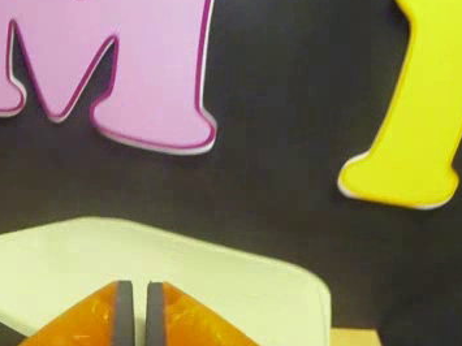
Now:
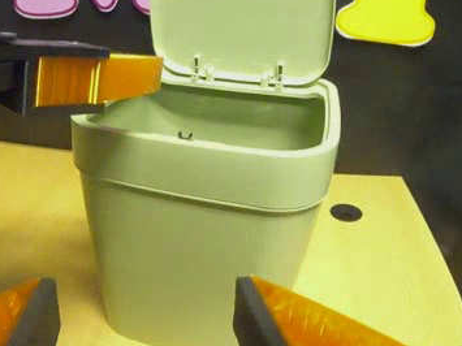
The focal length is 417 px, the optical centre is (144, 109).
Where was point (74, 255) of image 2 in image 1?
out of view
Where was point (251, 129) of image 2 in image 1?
hidden
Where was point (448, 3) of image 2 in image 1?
out of view
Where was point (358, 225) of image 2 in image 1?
out of view
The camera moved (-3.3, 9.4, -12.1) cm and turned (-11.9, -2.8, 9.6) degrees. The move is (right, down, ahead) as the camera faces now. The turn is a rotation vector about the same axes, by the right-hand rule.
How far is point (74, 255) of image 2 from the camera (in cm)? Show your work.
Same point in image 1: out of view, so can't triangulate
Depth by eye: about 54.4 cm
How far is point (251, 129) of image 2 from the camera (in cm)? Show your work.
Same point in image 1: hidden, so can't triangulate
Depth by eye: about 45.4 cm
